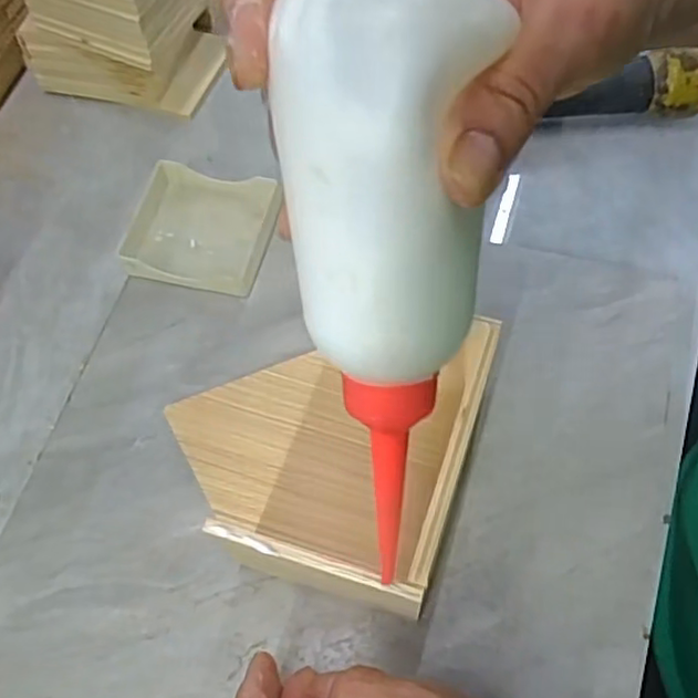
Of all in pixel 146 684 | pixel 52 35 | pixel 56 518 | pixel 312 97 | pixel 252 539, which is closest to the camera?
pixel 312 97

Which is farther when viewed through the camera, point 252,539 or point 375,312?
point 252,539

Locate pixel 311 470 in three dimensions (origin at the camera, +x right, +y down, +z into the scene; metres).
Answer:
(-0.018, 0.060, 0.342)

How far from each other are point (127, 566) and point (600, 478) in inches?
9.06

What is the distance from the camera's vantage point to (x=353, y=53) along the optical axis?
15.2 cm

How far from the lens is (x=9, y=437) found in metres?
0.375

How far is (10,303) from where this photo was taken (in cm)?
41.1

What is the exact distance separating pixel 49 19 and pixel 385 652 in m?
0.401

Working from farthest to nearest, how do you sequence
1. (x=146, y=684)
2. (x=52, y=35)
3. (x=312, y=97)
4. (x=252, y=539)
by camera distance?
1. (x=52, y=35)
2. (x=146, y=684)
3. (x=252, y=539)
4. (x=312, y=97)

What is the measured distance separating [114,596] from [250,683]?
100 millimetres

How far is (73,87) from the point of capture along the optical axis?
480mm

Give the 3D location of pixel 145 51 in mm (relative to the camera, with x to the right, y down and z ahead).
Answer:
(-116, -169, 409)

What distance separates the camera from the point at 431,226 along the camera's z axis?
17.2 cm

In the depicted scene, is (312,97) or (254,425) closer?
(312,97)

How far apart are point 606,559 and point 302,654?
145 millimetres

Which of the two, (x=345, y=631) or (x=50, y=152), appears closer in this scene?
(x=345, y=631)

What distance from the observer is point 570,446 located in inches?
13.44

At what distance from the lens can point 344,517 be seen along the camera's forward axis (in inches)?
13.05

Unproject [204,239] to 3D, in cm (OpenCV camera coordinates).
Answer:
(-8.4, -6.3, 41.3)

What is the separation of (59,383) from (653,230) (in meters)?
0.348

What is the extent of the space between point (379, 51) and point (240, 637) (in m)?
0.259

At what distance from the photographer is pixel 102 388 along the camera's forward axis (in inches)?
14.82

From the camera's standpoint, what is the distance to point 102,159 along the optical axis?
1.503 feet
